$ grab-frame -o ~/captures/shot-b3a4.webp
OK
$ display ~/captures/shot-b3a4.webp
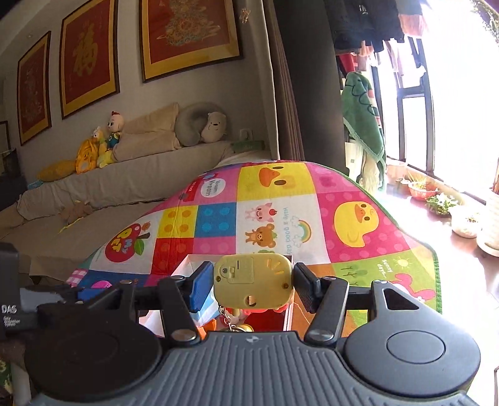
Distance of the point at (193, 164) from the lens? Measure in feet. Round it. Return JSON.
{"answer_ft": 4}

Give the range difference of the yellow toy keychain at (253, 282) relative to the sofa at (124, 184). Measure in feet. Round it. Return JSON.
{"answer_ft": -4}

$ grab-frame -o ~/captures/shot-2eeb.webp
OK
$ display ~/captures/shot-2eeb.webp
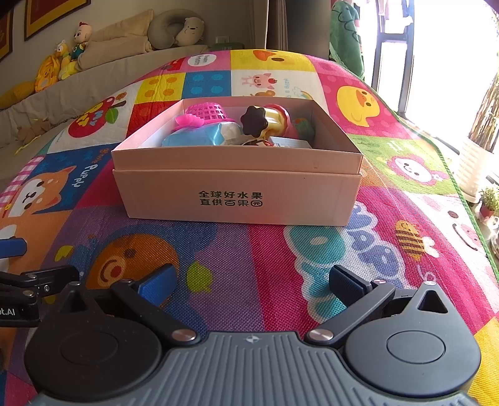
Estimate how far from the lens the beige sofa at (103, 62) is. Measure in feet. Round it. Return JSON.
{"answer_ft": 3}

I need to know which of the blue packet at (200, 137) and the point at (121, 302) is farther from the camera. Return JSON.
{"answer": "blue packet at (200, 137)"}

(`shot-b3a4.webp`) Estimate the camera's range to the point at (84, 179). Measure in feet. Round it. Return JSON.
{"answer_ft": 4}

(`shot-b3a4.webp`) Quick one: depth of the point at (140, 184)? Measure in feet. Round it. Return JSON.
{"answer_ft": 4}

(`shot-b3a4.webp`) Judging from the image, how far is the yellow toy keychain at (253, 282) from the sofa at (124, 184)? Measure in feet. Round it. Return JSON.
{"answer_ft": 5}

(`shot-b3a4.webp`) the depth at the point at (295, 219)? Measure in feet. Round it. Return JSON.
{"answer_ft": 2}

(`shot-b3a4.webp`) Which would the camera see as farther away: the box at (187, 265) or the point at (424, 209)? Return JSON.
{"answer": "point at (424, 209)"}

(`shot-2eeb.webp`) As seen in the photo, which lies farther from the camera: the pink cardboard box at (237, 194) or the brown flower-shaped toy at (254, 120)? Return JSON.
{"answer": "brown flower-shaped toy"}

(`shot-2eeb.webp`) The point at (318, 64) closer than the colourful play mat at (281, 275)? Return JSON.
{"answer": false}

